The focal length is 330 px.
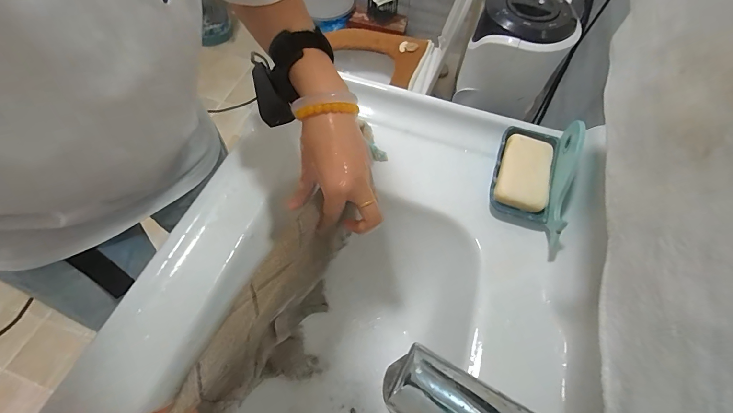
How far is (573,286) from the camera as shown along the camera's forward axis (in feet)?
1.17

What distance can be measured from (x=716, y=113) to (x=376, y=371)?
0.41 m

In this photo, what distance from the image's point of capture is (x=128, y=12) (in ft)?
0.72

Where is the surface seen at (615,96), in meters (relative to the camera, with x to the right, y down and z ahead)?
(0.208, -0.092, 0.272)

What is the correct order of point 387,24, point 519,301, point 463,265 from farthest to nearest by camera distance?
1. point 387,24
2. point 463,265
3. point 519,301

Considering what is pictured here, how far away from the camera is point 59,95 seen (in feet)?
0.73

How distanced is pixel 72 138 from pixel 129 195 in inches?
7.17

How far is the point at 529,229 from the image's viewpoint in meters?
0.41

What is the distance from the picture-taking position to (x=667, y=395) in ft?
0.48

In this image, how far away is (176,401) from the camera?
0.26 metres

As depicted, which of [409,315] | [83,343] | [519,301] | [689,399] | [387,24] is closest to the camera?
[689,399]

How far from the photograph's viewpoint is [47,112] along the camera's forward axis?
0.23m

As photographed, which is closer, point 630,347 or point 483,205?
point 630,347

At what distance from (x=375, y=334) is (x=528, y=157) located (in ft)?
1.03

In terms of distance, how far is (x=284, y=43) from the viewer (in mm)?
325

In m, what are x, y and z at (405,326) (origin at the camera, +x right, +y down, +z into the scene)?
(0.054, 0.164, 0.453)

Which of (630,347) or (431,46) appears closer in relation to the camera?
(630,347)

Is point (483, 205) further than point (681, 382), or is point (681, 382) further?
point (483, 205)

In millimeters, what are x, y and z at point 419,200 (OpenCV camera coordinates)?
(74, -8, 452)

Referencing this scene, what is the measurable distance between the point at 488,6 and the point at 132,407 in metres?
0.60

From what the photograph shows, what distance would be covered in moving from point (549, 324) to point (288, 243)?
0.936ft

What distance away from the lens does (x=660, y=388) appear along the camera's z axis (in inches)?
6.01

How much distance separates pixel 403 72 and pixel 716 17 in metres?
1.03
